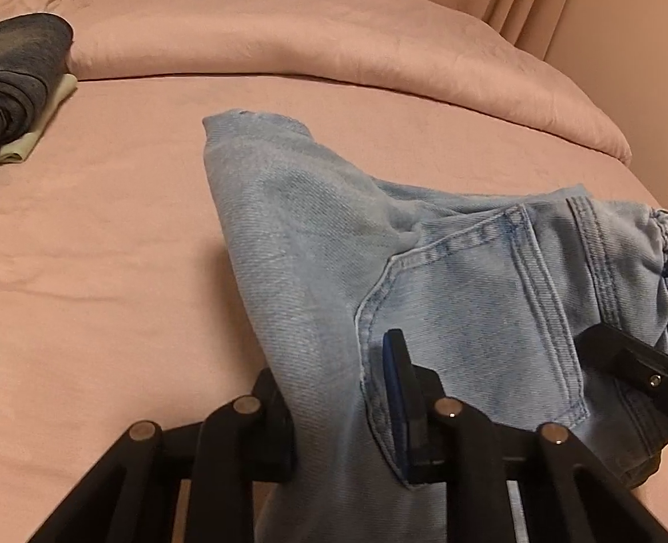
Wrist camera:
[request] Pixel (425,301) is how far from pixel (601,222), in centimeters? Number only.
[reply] 10.5
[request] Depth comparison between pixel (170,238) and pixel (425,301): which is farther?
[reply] pixel (170,238)
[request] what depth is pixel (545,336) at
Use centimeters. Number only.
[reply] 14.2
